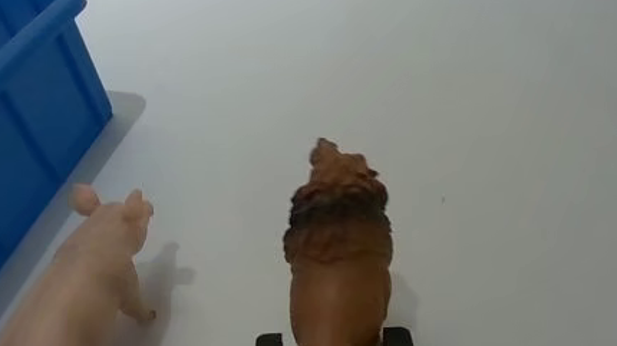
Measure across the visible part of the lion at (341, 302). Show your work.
Real size ≈ 2.9 cm
Edges: (290, 302), (388, 302)
Size in the image = 388 - 290 = 98 px
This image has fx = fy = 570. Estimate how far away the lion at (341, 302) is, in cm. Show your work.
Distance = focal length · real size / size in the image = 570 · 2.9 / 98 = 16.9 cm
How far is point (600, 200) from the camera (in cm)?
24.3
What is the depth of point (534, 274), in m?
0.22
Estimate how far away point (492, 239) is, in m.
0.24
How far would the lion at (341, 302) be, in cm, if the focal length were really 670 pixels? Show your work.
Distance = focal length · real size / size in the image = 670 · 2.9 / 98 = 19.8 cm
